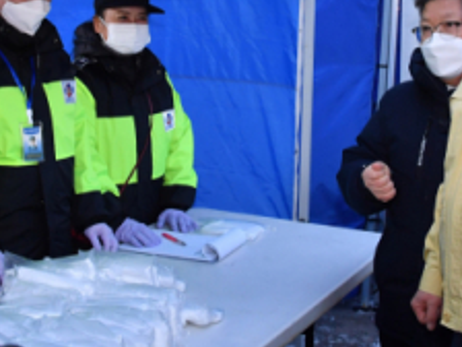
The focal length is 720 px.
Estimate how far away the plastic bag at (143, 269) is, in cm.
199.3
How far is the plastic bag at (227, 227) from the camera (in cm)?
270.9
